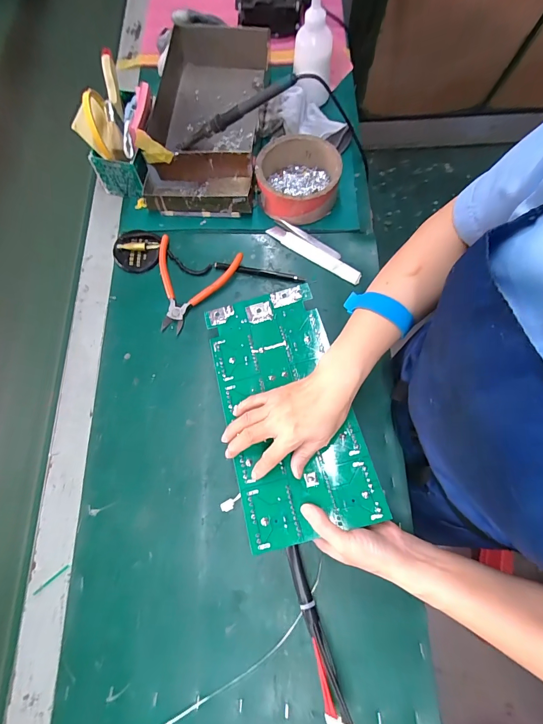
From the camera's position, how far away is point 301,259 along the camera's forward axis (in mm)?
506

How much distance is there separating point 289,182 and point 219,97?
0.735 ft

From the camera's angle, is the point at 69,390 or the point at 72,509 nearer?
the point at 72,509

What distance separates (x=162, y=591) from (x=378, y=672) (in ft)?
0.79

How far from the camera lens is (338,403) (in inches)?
12.68

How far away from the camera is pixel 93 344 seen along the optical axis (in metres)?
0.47

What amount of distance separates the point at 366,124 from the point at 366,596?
4.379 feet

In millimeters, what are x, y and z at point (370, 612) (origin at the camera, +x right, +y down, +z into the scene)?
(108, 274, 367)

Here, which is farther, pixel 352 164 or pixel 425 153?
pixel 425 153

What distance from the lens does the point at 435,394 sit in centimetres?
26.7

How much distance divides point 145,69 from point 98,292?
436 mm

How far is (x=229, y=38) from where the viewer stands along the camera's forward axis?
1.901 feet

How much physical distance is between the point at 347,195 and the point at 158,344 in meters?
0.37

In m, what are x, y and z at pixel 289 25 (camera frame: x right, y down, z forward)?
(0.031, -0.615, 0.642)

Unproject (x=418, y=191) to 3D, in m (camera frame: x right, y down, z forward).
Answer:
(0.516, -0.597, 1.227)

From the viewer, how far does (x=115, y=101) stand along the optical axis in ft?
1.61

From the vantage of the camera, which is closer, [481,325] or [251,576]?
[481,325]

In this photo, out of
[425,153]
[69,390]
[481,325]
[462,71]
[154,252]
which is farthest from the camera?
[425,153]

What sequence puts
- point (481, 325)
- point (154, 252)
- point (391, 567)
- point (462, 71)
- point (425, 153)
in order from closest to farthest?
point (481, 325) < point (391, 567) < point (154, 252) < point (462, 71) < point (425, 153)

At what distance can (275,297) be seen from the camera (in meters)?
0.44

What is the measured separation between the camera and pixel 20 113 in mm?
638

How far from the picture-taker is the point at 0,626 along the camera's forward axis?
48.8 cm

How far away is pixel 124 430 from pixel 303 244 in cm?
36.0
